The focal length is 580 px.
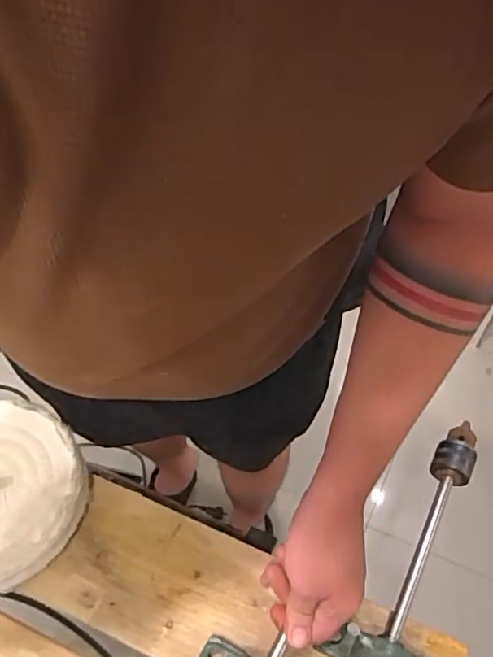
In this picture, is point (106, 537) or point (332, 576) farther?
point (106, 537)

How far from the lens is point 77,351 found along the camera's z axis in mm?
393

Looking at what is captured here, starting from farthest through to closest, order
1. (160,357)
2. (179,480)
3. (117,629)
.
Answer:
(179,480) → (117,629) → (160,357)

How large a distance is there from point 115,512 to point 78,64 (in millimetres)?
475

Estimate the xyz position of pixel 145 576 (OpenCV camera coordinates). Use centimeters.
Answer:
(-9.7, 24.4, 54.6)

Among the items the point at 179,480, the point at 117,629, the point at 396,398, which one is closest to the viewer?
the point at 396,398

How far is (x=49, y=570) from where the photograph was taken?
0.555 metres

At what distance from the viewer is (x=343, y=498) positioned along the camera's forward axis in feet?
1.480

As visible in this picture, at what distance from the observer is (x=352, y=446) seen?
1.500 feet

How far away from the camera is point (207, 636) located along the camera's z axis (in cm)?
51.1

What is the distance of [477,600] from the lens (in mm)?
1288

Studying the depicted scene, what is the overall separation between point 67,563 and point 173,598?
0.112 meters

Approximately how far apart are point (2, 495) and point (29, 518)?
0.136 ft

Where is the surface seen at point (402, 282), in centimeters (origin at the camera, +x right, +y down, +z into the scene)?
(11.5, -3.0, 42.2)

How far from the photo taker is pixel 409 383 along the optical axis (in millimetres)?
438

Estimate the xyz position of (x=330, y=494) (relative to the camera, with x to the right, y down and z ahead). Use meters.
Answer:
(0.070, 0.140, 0.459)

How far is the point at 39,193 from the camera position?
267mm

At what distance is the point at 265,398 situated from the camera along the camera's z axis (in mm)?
614

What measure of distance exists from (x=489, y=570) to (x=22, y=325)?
137.1 cm

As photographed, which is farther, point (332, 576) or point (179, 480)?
point (179, 480)

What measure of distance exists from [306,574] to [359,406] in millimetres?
143

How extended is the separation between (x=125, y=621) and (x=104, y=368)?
0.887ft
